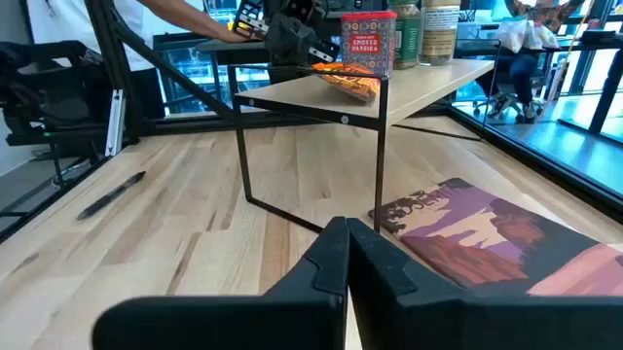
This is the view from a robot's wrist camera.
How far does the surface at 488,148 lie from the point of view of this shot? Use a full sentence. The surface at 488,148 is at a depth of 57.5 cm.
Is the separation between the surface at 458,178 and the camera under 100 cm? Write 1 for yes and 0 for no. 1
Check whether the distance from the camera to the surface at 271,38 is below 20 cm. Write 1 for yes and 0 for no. 0
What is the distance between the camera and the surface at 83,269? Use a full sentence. Looking through the camera, the surface at 83,269 is about 33.5 cm away.
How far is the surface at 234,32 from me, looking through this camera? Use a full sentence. The surface at 234,32 is at a depth of 52.1 cm.
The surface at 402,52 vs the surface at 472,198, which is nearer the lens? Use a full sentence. Looking at the surface at 402,52 and the surface at 472,198, the camera sits closer to the surface at 472,198.
